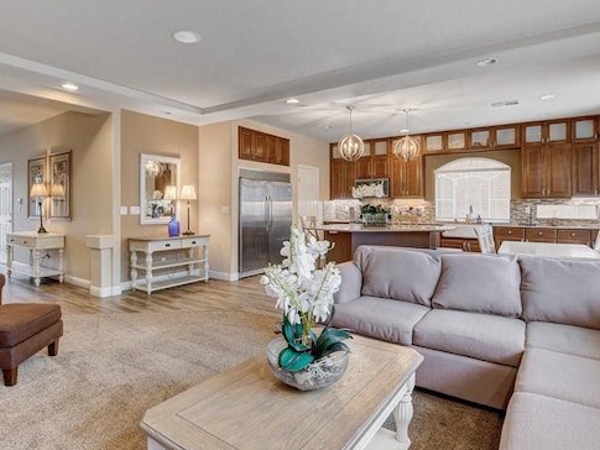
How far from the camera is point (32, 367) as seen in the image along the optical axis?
266 cm

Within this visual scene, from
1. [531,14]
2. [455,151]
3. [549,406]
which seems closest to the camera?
[549,406]

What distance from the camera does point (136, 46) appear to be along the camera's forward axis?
3050mm

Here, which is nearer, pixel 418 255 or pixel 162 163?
pixel 418 255

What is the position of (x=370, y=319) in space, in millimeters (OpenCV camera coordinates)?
(490, 671, 2717)

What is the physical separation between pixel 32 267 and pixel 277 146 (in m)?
4.57

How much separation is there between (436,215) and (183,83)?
227 inches

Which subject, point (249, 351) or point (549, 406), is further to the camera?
point (249, 351)

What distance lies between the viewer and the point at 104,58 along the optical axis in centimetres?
327

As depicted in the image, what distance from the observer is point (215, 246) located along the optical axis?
613 centimetres

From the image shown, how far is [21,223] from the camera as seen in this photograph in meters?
6.45

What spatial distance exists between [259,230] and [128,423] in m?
4.49

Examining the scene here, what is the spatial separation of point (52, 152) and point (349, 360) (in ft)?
19.7

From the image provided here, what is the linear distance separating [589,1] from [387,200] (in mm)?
5681

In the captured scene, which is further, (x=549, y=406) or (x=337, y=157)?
(x=337, y=157)

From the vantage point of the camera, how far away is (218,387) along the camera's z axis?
63.5 inches

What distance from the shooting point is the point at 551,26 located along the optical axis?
3012mm

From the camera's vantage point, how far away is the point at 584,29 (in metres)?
2.98

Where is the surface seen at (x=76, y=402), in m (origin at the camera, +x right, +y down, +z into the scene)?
(-1.42, 1.12, 2.25)

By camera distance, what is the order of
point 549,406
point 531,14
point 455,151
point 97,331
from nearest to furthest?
point 549,406, point 531,14, point 97,331, point 455,151

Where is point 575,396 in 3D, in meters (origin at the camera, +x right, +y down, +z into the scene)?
(1.15, 0.72, 1.69)

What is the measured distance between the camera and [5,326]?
92.6 inches

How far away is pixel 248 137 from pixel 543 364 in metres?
5.11
